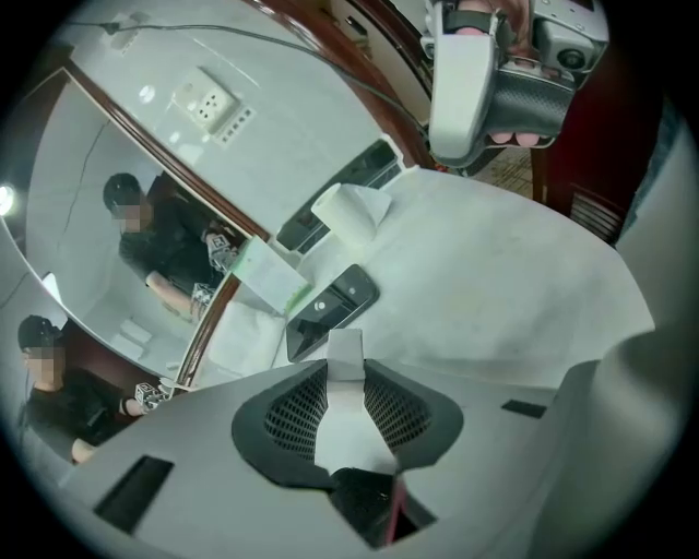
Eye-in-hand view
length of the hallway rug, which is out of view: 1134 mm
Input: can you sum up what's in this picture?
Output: it's a fisheye view from a gripper over a white counter with a paper roll and a dark phone-like device on it, with a mirror on the left reflecting a person in a black cap.
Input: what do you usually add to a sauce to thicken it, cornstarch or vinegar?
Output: cornstarch
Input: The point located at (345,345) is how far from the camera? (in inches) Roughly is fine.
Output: roughly 5 inches
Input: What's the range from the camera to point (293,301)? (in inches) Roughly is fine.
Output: roughly 12 inches
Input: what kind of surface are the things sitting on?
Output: they're on a smooth, pale counter by a wall.
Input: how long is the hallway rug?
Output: 1134 mm
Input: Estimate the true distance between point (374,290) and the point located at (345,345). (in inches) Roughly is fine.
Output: roughly 4 inches
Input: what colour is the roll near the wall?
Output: the roll is white.
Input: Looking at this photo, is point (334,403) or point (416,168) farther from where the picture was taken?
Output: point (416,168)
